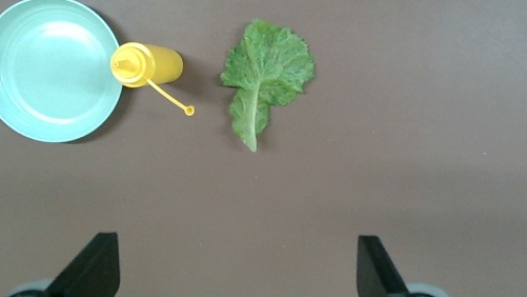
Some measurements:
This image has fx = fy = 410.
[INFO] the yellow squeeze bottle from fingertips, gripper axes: left 12.1 centimeters / up 6.3 centimeters / forward 26.5 centimeters
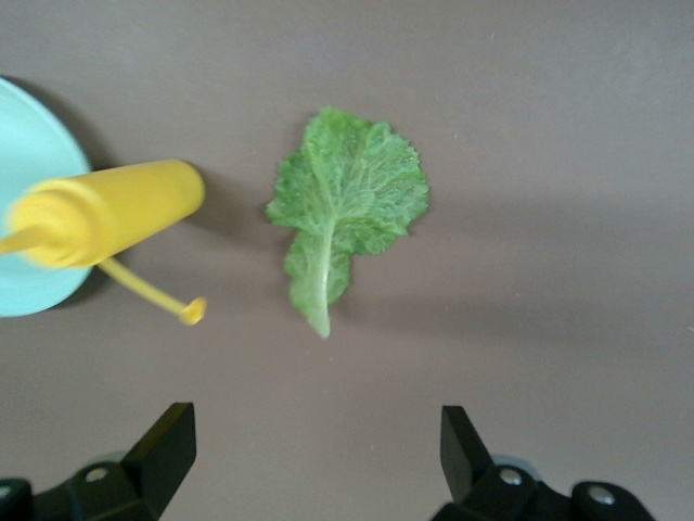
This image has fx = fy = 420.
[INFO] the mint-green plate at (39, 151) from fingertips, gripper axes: left 23.4 centimeters / up 12.8 centimeters / forward 18.5 centimeters
